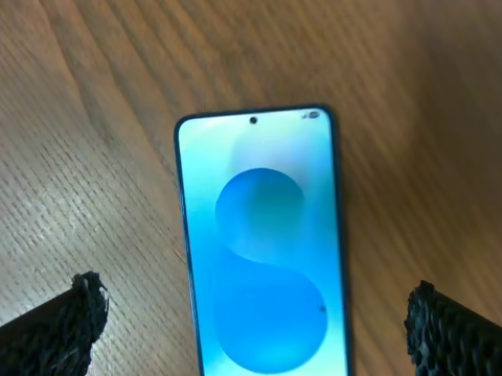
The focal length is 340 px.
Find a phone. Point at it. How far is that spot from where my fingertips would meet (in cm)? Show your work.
Where the fingertips would meet: at (250, 308), depth ≈ 9.5 cm
Phone: at (255, 155), depth ≈ 16.4 cm
Ahead = object depth - fingertip depth = 16.4 - 9.5 = 6.9 cm
Right of the fingertips ≈ 0.2 cm
Down from the fingertips ≈ -5.0 cm
Straight-line distance = sqrt(ahead^2 + right^2 + down^2) = sqrt(6.9^2 + 0.2^2 + (-5.0)^2) = 8.5 cm
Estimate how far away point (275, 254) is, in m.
0.166
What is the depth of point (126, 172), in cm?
16.9
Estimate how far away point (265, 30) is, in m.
0.167
